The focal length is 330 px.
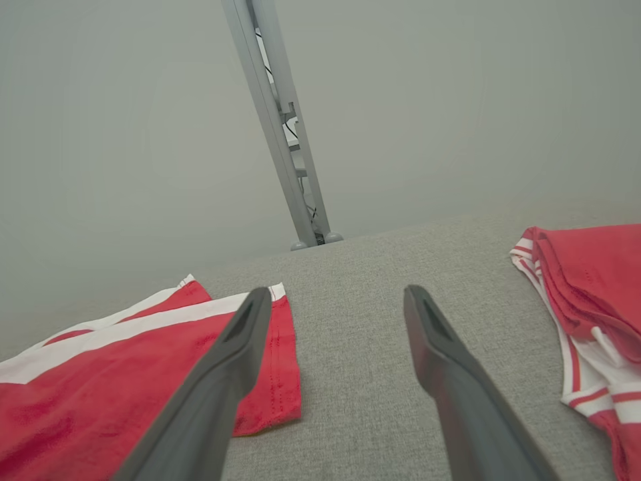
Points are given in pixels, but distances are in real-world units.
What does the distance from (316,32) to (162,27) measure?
242 millimetres

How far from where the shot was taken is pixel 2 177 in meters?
0.626

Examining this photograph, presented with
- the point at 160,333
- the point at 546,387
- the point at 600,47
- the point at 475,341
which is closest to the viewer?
the point at 546,387

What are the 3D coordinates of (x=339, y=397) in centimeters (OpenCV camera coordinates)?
(1.1, 9.2, 18.7)

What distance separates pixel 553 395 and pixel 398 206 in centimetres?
53.7

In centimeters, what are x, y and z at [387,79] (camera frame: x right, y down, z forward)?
(11.4, -27.2, 57.4)

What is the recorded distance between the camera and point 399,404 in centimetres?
17.4

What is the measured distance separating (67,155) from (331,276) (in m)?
0.588

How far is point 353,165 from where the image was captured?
2.103ft

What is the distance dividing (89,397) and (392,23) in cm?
61.4

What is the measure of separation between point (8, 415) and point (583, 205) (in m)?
0.547

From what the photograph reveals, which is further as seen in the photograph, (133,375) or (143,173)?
(143,173)

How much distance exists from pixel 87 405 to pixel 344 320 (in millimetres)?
173

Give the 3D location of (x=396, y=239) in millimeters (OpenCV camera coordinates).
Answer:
(84, -1, 365)

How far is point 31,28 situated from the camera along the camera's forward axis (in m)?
0.535

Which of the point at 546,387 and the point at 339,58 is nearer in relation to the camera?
the point at 546,387

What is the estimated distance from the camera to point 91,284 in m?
0.726

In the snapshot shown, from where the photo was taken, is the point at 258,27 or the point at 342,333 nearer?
the point at 342,333

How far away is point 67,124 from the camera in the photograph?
1.955 ft

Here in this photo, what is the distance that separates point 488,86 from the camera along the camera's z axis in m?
0.571

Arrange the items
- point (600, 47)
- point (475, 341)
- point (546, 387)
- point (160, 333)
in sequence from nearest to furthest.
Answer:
point (546, 387) < point (475, 341) < point (160, 333) < point (600, 47)

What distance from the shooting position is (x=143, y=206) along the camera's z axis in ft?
2.164

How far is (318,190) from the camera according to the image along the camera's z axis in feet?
2.182
